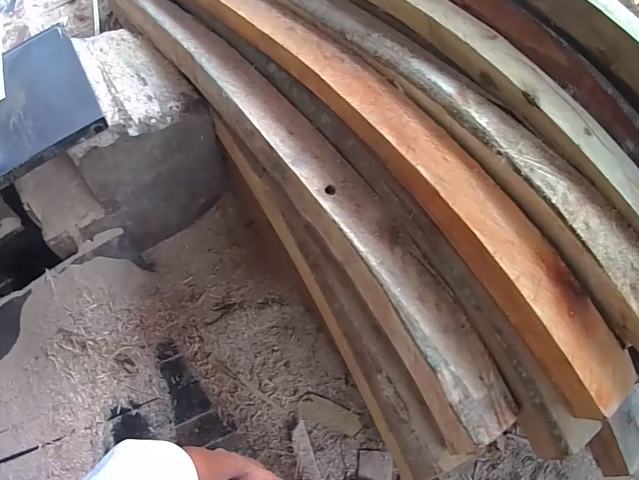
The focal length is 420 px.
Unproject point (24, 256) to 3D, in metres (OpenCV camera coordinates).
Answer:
(-1.096, 0.059, 1.285)

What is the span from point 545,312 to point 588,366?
0.129 meters

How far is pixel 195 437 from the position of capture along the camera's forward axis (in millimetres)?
1303

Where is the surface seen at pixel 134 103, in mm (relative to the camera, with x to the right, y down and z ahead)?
(-523, -404, 1081)

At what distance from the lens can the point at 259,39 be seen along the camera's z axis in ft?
3.219

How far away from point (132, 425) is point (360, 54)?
1.396 meters

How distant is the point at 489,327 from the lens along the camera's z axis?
0.754 metres

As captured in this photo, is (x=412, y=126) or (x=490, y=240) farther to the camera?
(x=412, y=126)

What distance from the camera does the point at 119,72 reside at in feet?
3.739

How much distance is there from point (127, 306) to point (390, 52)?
121.7cm

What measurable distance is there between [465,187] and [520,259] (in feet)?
0.535

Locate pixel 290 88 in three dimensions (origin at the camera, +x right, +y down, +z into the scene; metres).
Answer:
(-0.063, -0.386, 1.020)

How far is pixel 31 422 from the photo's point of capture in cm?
123.3

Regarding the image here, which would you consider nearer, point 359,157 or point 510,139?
point 510,139

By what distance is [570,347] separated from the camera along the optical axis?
59.9 centimetres

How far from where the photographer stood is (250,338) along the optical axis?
1515 mm

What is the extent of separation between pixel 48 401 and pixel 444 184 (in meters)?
1.546

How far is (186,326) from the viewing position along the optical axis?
4.903 ft

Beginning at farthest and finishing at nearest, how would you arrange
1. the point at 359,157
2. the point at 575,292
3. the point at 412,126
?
the point at 359,157 > the point at 412,126 > the point at 575,292

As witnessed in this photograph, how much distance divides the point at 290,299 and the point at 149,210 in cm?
60.4

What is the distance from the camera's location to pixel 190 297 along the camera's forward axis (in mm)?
1548

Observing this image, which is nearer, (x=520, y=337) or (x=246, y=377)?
(x=520, y=337)

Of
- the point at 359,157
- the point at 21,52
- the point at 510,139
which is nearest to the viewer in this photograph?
the point at 510,139
